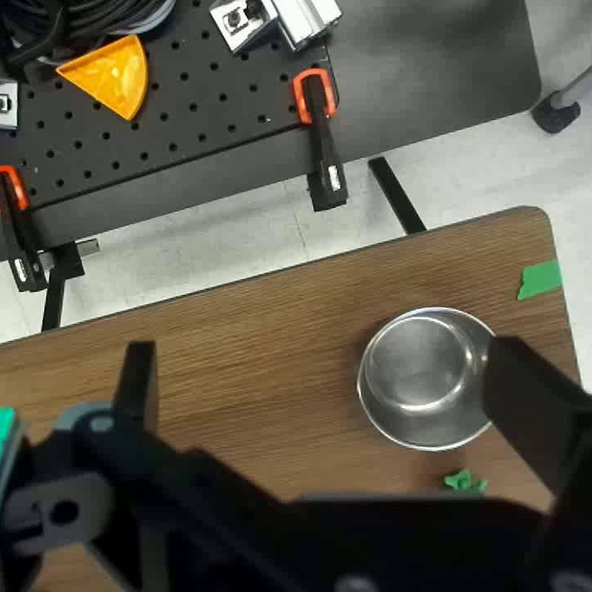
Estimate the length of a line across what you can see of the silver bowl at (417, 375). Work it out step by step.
Real span: about 12.2 cm
Edges: (421, 450), (427, 307)
Span in the image = sqrt((427 - 421)^2 + (450 - 307)^2) = 143 px
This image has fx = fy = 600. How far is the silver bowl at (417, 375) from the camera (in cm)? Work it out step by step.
Distance = focal length * real span / span in the image = 600 * 12.2 / 143 = 51.2 cm
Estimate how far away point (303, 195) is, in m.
1.183
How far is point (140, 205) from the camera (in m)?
0.528
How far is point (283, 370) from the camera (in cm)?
55.7
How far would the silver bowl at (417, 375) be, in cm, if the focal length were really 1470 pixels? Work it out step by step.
Distance = focal length * real span / span in the image = 1470 * 12.2 / 143 = 125.4 cm
